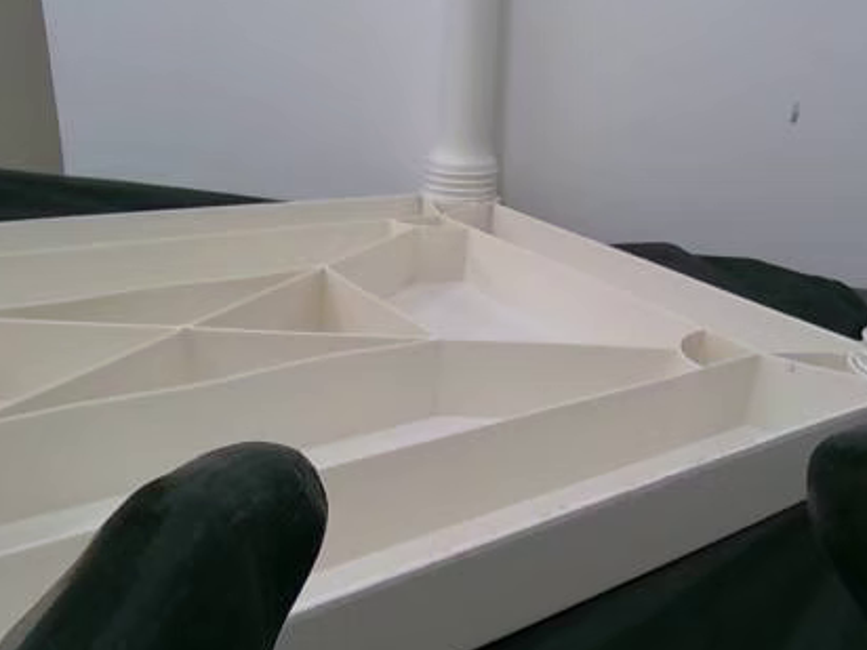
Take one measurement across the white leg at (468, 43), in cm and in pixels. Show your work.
Actual span ≈ 3.5 cm
Endpoints: (445, 42), (504, 45)
Apparent span = √((504 − 445)² + (45 − 42)²) = 59 px
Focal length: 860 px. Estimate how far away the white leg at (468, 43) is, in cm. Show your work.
Distance = focal length × actual span ÷ apparent span = 860 × 3.5 ÷ 59 = 51.0 cm
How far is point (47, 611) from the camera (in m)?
0.065
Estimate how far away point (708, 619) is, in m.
0.229
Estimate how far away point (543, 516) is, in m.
0.217
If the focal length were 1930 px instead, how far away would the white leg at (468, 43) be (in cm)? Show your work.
Distance = focal length × actual span ÷ apparent span = 1930 × 3.5 ÷ 59 = 114.5 cm
